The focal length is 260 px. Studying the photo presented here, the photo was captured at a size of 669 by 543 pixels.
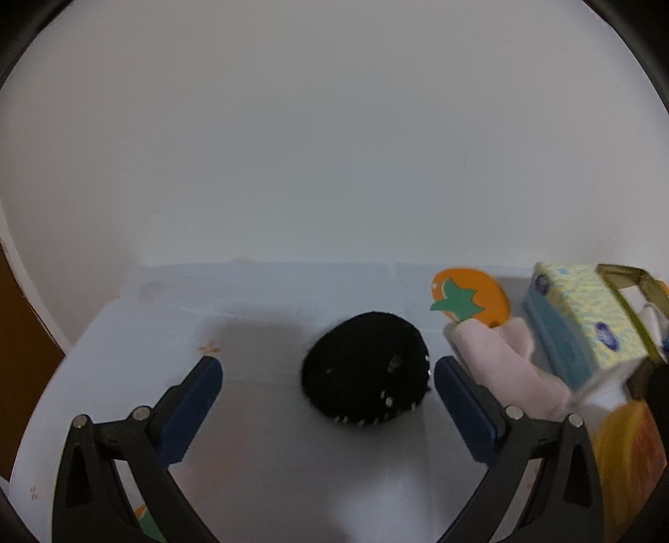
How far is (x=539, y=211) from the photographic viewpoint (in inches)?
7.87

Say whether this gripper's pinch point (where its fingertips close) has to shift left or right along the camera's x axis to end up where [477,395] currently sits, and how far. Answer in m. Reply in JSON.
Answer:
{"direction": "right", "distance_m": 0.053}

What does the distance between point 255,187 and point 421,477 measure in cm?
27.1

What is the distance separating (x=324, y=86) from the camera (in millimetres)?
168

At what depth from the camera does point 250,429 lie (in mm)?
146

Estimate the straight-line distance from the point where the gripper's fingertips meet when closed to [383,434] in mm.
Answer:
72

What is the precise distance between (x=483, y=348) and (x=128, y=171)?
1.342ft

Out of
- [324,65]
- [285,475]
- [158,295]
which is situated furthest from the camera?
[158,295]

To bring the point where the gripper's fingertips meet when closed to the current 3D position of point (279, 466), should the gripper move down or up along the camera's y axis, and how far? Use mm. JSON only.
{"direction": "down", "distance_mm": 77}

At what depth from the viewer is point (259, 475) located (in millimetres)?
120

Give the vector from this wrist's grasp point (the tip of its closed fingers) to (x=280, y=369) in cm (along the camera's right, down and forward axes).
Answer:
(-3.3, 3.1, 5.6)

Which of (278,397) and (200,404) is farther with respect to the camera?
(278,397)

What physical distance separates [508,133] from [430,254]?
0.507 feet

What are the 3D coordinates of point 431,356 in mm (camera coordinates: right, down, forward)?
(82, 58, 181)

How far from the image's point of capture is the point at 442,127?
0.17m

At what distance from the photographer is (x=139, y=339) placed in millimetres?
217

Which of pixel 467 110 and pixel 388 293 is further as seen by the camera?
pixel 388 293

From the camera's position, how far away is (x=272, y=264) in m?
0.29

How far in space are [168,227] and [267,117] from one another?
7.24 inches

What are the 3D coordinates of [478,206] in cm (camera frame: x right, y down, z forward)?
(15.2, -7.5, 21.5)

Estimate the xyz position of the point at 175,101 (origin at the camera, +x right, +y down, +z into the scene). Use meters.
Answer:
(-0.147, -0.179, 0.175)

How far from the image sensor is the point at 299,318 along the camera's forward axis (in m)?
0.23

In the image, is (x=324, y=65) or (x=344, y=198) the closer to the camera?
(x=324, y=65)

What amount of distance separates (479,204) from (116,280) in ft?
1.79

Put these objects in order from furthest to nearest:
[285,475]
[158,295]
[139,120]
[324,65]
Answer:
[158,295], [139,120], [324,65], [285,475]

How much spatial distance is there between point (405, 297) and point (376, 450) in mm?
146

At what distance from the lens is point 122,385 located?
16.9 centimetres
